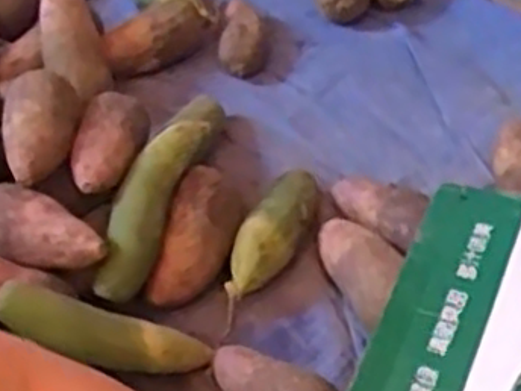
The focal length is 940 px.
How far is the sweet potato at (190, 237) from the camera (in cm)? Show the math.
Endpoints: (219, 169), (164, 310)
Actual size ~ 16.2 cm
Apparent size = sqrt((219 - 164)**2 + (310 - 169)**2) = 151 px
Depth = focal length * actual size / apparent size = 940 * 16.2 / 151 = 100.8 cm
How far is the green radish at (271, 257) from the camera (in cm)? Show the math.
Endpoints: (321, 193), (228, 323)
Actual size ~ 17.6 cm
Apparent size = sqrt((321 - 228)**2 + (323 - 193)**2) = 160 px
Depth = focal length * actual size / apparent size = 940 * 17.6 / 160 = 103.4 cm
